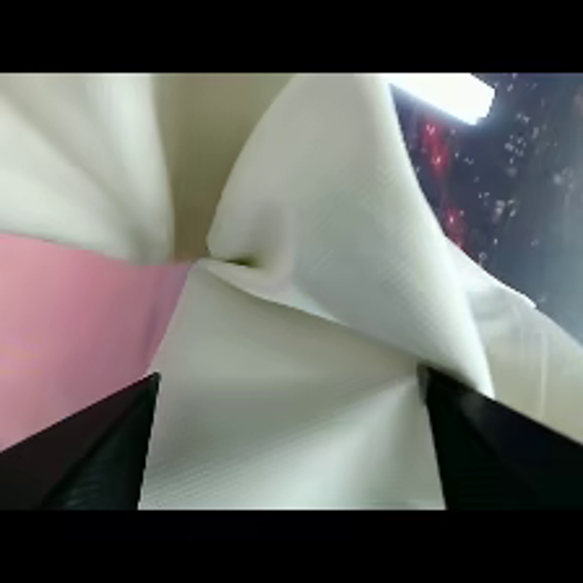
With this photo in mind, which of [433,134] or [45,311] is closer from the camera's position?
[45,311]

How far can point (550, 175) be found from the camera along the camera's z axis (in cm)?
41.4

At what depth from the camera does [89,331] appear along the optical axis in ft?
0.760

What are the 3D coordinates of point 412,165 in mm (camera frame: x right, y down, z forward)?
(72, -70, 323)

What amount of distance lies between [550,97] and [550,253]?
0.369ft

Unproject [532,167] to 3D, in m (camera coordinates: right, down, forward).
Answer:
(0.165, -0.085, 0.398)

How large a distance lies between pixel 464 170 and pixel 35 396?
259 mm

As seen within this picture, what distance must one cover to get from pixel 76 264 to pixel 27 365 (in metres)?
0.040

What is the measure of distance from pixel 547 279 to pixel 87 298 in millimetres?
356

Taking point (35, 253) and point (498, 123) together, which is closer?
point (35, 253)

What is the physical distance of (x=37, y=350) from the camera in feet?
0.725

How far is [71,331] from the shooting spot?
22.7 centimetres

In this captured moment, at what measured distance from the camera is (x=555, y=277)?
0.464 meters

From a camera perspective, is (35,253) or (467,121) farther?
(467,121)

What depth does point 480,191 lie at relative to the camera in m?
0.374

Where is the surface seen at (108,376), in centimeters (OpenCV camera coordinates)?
(-6.4, 2.9, 24.3)

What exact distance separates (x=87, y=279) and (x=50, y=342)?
0.085 feet

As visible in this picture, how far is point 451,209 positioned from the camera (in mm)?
358

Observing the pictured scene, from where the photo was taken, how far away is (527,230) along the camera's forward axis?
419 mm

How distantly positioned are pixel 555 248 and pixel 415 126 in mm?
198

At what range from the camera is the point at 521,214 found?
40.9 cm
